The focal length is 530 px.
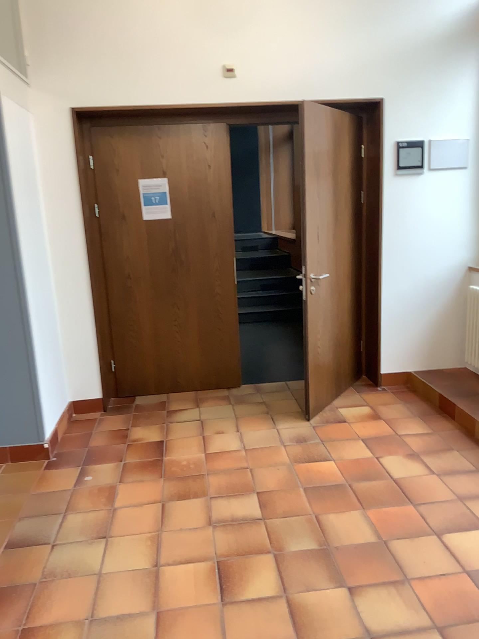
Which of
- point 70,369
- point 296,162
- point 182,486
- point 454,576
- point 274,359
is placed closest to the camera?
point 454,576

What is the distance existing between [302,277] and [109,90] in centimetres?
183

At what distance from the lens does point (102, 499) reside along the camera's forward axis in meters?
2.79

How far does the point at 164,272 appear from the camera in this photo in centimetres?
417

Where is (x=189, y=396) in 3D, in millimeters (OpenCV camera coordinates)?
(-393, 678, 4250)

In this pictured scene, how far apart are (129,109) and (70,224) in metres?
0.90

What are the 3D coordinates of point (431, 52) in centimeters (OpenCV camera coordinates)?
(140, -188, 383)

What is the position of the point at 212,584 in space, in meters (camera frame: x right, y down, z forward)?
(-0.11, 1.10, 2.14)

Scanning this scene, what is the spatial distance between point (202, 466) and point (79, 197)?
2.03m

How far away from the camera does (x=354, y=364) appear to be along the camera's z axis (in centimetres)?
439

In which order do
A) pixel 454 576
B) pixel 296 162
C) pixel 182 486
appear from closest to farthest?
pixel 454 576, pixel 182 486, pixel 296 162

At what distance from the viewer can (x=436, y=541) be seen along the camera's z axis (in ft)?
7.63

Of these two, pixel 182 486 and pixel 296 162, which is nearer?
pixel 182 486

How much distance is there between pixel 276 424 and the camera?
12.0ft

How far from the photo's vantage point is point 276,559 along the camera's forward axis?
2.27 meters

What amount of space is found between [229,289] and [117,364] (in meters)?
1.09

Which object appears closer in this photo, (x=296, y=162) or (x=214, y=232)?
(x=296, y=162)

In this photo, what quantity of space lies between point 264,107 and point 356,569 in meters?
3.01

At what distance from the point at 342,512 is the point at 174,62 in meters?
3.04

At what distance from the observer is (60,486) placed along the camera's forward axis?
9.61 feet

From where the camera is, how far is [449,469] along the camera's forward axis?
9.64ft

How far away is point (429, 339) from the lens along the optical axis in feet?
14.0

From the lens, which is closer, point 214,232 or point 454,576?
point 454,576
